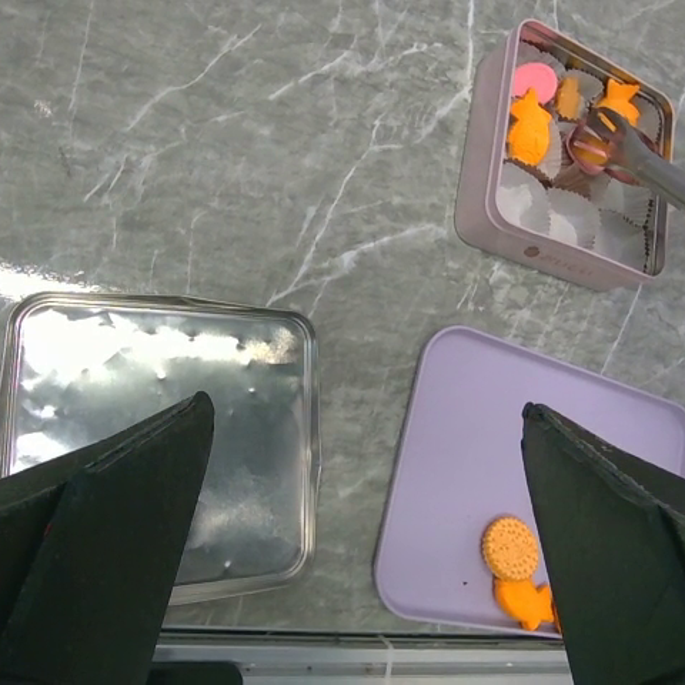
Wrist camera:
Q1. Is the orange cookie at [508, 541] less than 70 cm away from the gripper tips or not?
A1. yes

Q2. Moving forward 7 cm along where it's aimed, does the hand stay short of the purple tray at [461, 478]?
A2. yes

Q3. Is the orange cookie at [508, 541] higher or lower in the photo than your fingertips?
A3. lower

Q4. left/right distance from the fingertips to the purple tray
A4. right by 6.2 cm

